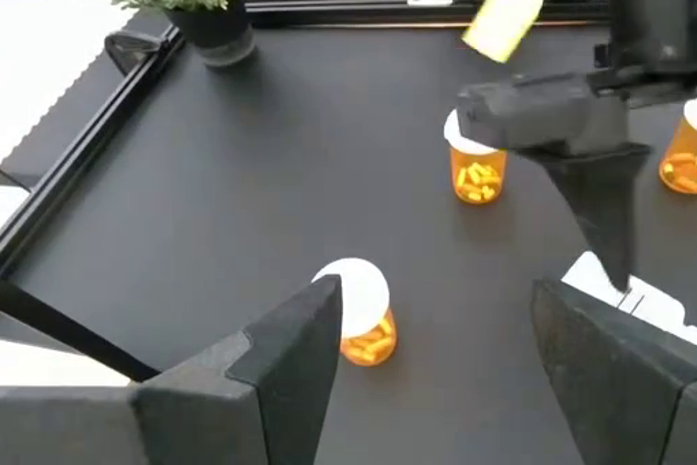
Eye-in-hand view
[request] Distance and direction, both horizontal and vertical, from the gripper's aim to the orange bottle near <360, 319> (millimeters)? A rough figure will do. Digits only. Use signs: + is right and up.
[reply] -28, -73
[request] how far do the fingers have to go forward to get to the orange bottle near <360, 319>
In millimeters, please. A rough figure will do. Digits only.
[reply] 107
